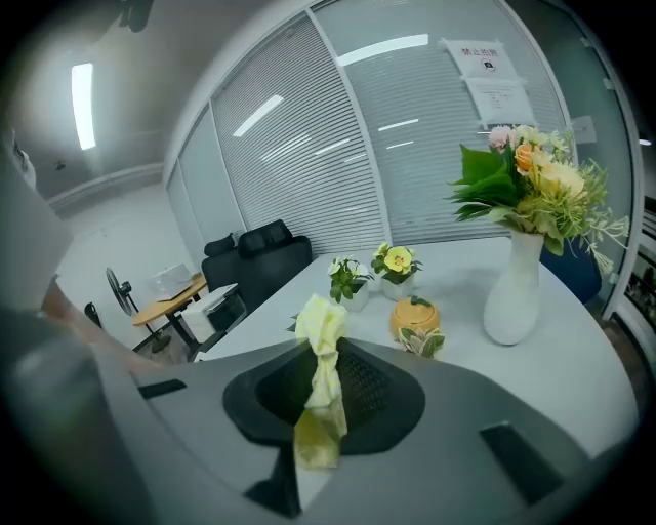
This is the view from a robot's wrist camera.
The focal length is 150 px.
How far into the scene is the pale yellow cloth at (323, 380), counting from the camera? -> ~94 mm
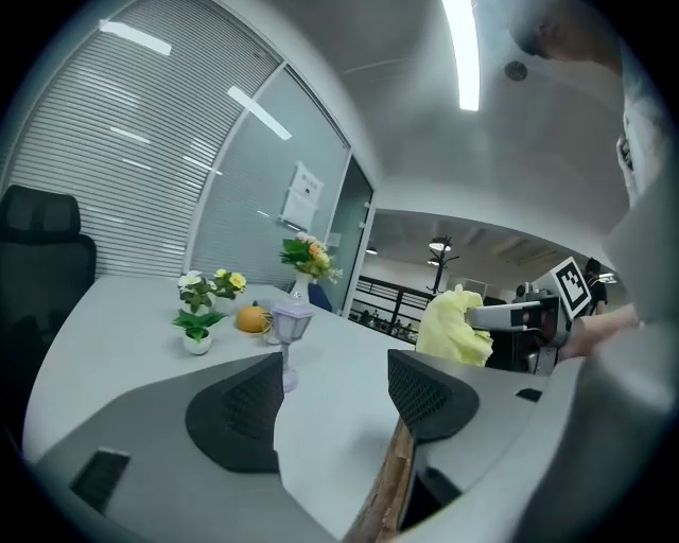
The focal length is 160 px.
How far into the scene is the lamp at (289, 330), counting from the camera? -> ~251 mm
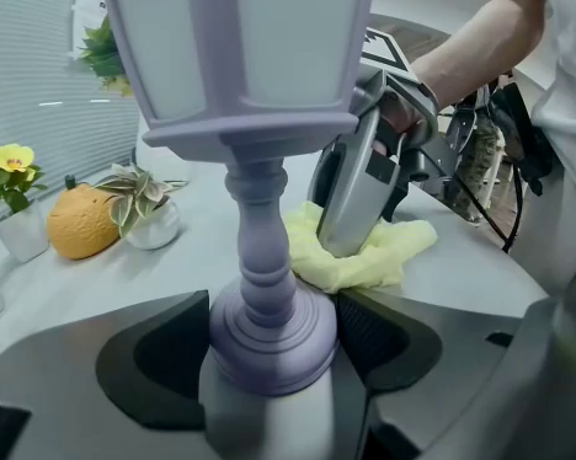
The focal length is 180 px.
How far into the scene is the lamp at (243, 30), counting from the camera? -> ~20 mm
